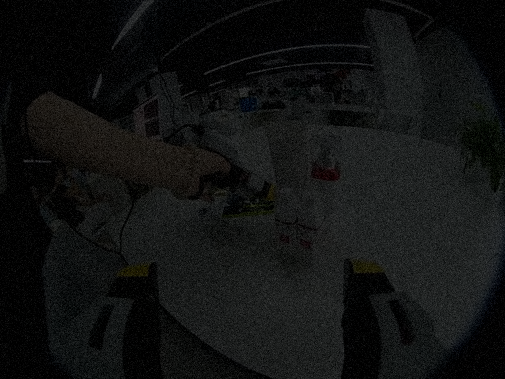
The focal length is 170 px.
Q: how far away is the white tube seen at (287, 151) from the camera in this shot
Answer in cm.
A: The camera is 21.3 centimeters from the white tube seen at (287, 151).
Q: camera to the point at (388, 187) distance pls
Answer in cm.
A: I'd say 32.1 centimeters.
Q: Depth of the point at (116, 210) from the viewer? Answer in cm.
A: The camera is 127.2 centimeters from the point at (116, 210).
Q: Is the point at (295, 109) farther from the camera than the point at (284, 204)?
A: yes
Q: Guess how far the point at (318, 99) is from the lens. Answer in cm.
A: Maybe 306.6 centimeters.
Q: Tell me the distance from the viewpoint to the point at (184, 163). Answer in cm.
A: The camera is 19.5 centimeters from the point at (184, 163).
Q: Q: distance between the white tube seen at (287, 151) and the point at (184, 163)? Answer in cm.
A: Best guess: 13.4 centimeters.
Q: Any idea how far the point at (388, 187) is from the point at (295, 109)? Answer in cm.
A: Looks like 202.8 centimeters.
